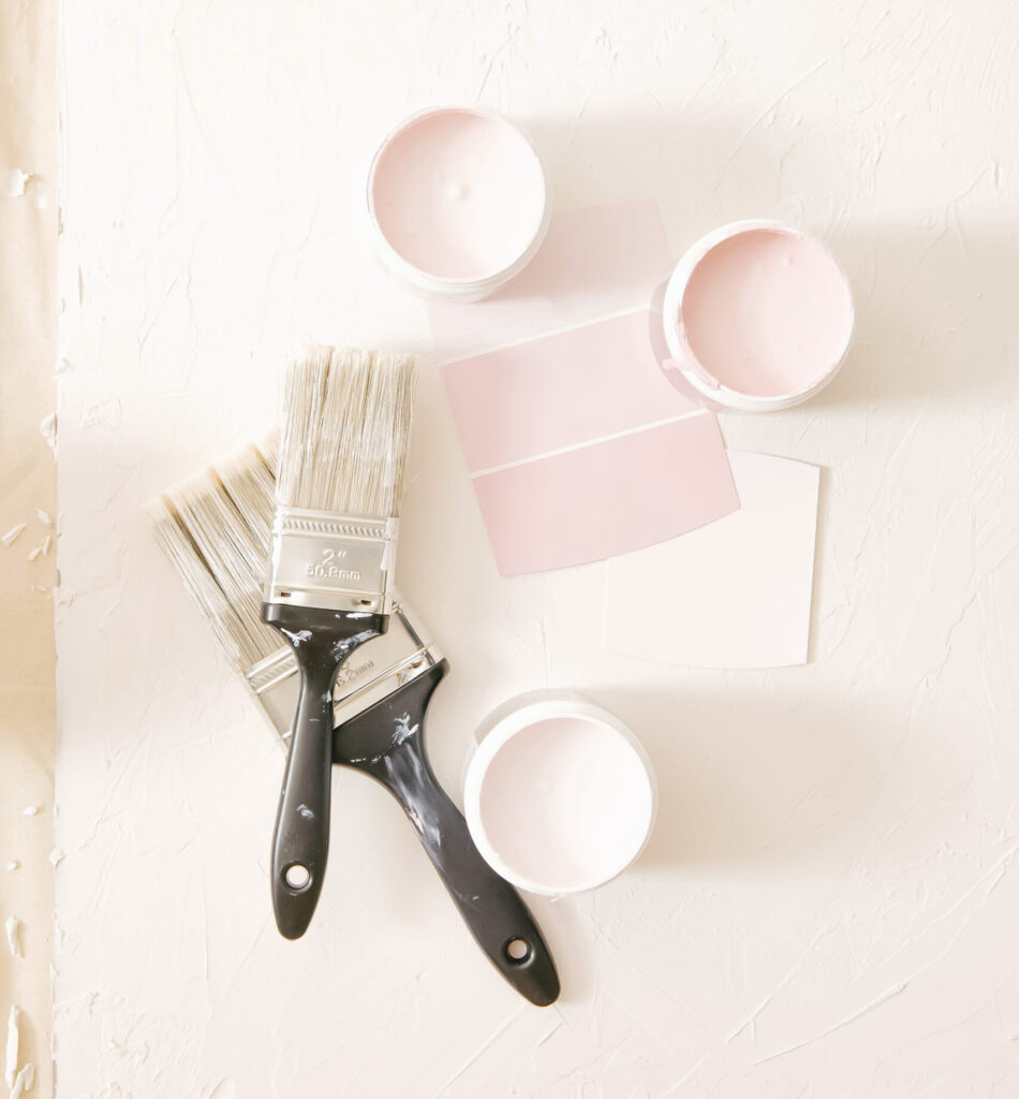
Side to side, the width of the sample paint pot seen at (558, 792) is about 7.7 cm.
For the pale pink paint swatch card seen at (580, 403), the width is 10.6 cm.
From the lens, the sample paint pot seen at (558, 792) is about 59.9 cm away.
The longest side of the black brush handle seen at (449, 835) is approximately 14.1 cm.
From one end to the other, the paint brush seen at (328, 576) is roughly 23.1 cm.
